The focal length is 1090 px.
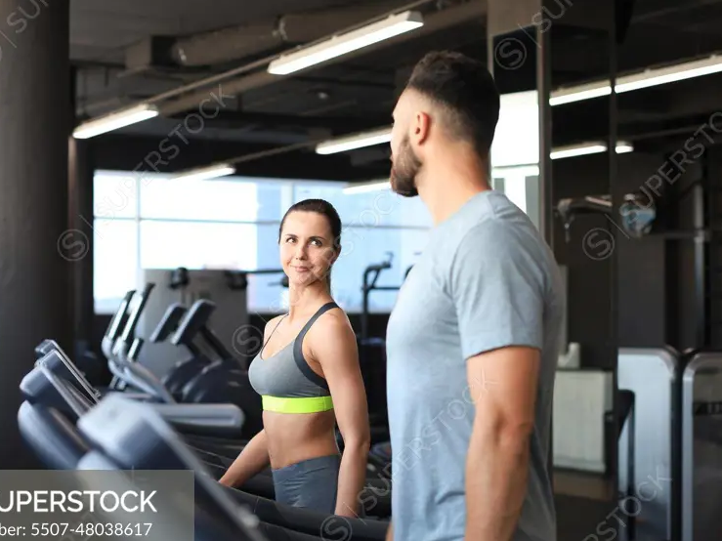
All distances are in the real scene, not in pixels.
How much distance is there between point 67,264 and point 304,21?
4.68 m

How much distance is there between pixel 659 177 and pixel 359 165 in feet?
13.3

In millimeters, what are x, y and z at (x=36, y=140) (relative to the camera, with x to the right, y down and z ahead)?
(-1068, -429, 3661)

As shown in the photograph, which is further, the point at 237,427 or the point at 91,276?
the point at 91,276

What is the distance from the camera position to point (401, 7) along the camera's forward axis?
700cm

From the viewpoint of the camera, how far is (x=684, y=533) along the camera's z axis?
5.54 m

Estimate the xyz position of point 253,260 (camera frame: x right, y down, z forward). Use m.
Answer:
(-1.32, -0.12, 13.50)

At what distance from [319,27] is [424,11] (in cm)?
77

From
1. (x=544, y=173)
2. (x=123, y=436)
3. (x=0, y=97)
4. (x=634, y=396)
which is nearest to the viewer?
(x=123, y=436)

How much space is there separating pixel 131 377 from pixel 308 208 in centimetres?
556

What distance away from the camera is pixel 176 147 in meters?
14.1

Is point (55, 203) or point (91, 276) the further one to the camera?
point (91, 276)

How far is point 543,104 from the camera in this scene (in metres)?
5.23

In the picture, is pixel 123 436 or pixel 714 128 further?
pixel 714 128

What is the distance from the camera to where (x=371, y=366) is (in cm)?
983

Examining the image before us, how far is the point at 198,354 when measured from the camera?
849 cm

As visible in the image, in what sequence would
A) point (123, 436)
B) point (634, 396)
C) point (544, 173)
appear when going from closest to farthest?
1. point (123, 436)
2. point (544, 173)
3. point (634, 396)

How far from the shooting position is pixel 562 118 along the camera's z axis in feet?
20.2

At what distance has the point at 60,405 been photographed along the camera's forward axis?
4.21 feet

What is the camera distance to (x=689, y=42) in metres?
9.54

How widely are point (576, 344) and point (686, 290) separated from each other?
7622 millimetres

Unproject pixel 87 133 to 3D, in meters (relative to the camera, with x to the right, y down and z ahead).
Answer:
(-2.52, -1.26, 10.22)

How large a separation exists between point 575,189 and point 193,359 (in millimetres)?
5059
